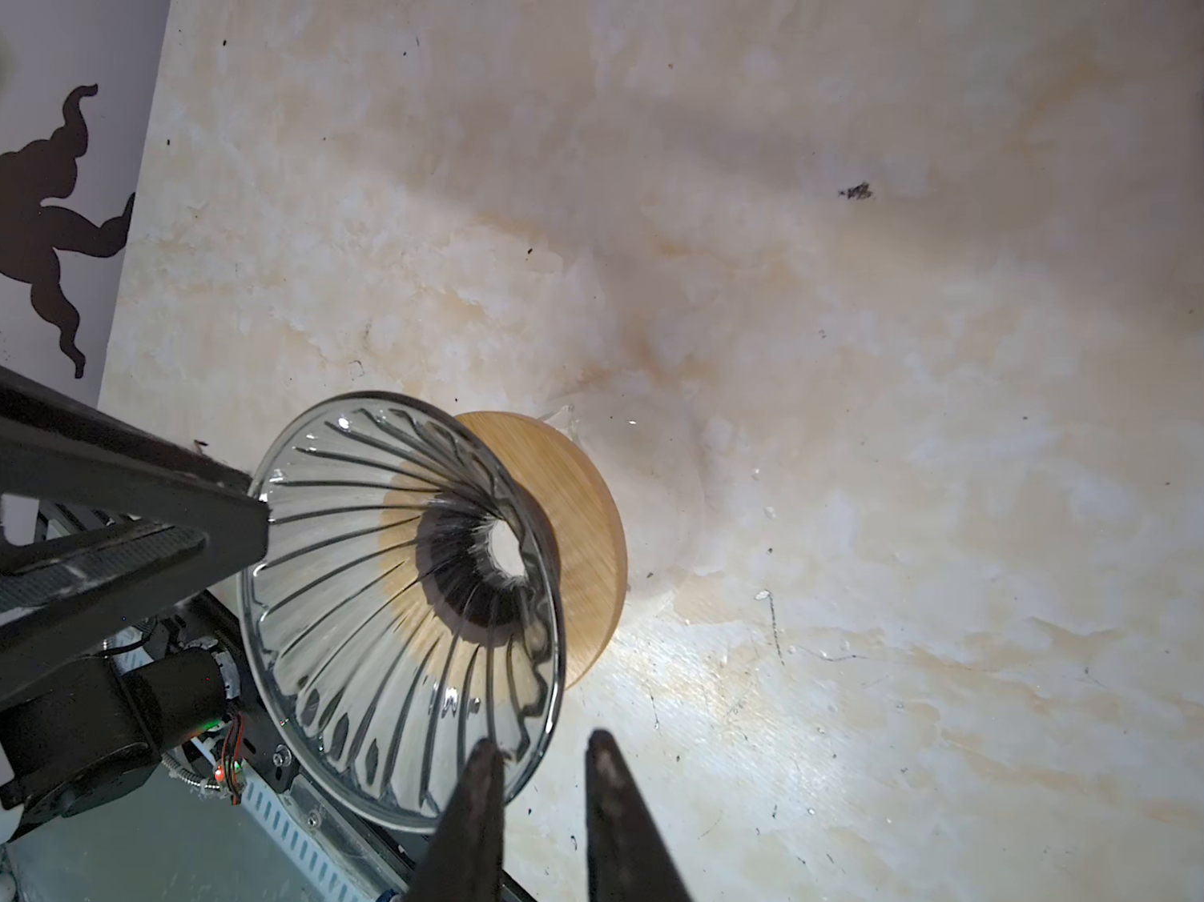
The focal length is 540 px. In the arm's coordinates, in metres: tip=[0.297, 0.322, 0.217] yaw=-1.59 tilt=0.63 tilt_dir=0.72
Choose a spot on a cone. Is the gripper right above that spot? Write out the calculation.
Cone: at (400, 607)
Going straight down, the gripper lands at: (711, 554)
Gap right in the image ≈ -0.089 m
Gap up in the image ≈ -0.002 m
Image right, in the arm's axes = (cos(yaw), sin(yaw)) = (cos(-1.59), sin(-1.59)) = (-0.019, -1.000)
Image up, in the arm's axes = (-sin(yaw), cos(yaw)) = (1.000, -0.019)
Move = gap right × image right + gap up × image up = -0.089 × (-0.019, -1.000) + (-0.002) × (1.000, -0.019) = (0.000, 0.089) m
New position = tip + move = (0.297, 0.322) + (0.000, 0.089) = (0.297, 0.411) m
Distance to move = √(0.000² + 0.089²) = 0.089 m
Lined up (within 0.02 m)? 0.089 ≥ 0.02, so no
